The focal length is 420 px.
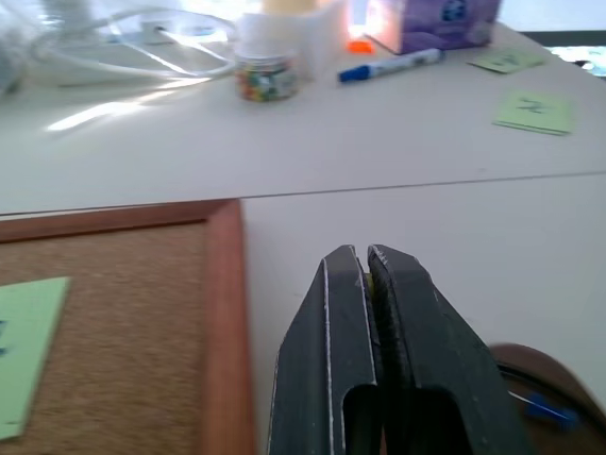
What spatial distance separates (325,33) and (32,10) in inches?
10.92

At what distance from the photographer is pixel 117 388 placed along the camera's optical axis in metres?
0.15

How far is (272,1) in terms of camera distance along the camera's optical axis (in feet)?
1.29

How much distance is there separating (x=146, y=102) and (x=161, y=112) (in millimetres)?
30

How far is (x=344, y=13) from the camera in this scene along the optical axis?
0.47 metres

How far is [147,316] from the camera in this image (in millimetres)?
176

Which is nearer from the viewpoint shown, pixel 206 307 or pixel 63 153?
pixel 206 307

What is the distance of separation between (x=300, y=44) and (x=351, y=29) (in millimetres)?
144

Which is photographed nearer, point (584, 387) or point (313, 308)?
point (313, 308)

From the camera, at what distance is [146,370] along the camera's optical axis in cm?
15.5

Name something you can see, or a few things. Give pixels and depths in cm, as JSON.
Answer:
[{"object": "blue pin", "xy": [546, 410], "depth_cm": 13.9}, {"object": "brown tray", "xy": [573, 390], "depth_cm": 14.5}]

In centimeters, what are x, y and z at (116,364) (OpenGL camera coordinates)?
(-7.1, -5.2, -15.7)

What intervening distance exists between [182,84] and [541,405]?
15.56 inches

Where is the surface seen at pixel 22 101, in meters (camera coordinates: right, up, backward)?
(-0.263, 0.118, -0.389)

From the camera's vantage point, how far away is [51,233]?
219mm

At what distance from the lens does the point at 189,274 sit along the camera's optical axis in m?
0.20

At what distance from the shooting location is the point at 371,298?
0.08 m

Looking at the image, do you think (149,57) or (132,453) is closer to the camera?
(132,453)
